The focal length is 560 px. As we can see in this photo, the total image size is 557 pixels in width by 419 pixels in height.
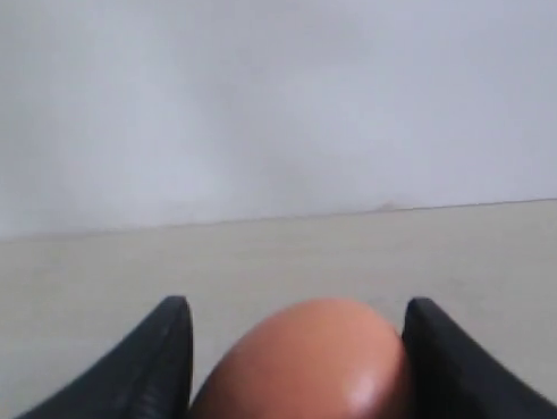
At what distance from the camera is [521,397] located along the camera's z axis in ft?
0.262

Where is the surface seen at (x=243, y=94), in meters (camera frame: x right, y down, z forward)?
(-0.035, -0.114, 0.554)

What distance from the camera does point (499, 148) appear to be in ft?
1.669

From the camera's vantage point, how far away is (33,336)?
2.017 ft

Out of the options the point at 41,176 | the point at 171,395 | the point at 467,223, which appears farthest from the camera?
the point at 41,176

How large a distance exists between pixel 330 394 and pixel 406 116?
45.0 cm

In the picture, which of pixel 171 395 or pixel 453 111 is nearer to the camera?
pixel 171 395

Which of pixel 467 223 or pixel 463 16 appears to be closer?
pixel 463 16

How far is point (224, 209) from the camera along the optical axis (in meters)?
0.659

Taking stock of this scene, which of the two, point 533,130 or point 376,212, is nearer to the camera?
point 533,130

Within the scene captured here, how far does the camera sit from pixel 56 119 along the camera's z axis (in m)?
0.649

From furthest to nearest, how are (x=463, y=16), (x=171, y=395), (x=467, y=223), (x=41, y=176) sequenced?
(x=41, y=176) → (x=467, y=223) → (x=463, y=16) → (x=171, y=395)

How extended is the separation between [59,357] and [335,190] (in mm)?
321

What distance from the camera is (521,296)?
43.4cm

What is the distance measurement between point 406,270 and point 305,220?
0.492ft

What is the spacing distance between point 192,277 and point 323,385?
52.0 centimetres

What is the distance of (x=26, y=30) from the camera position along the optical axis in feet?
1.932

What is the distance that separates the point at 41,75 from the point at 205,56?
0.662 ft

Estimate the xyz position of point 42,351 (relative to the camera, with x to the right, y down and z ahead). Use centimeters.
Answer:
(-23.8, 14.3, 58.9)

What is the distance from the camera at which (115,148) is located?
649 millimetres

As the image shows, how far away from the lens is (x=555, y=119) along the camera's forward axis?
0.478m

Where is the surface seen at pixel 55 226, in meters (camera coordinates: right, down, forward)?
(-0.297, 0.022, 0.764)

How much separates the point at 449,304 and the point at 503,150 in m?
0.160
